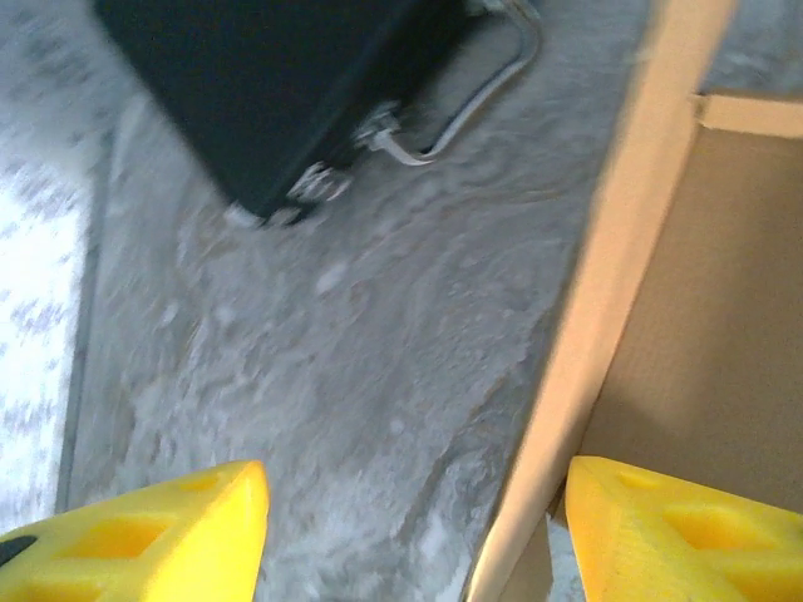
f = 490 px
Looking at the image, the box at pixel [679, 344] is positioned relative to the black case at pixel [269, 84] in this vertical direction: down.
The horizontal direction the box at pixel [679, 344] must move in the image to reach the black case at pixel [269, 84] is left.
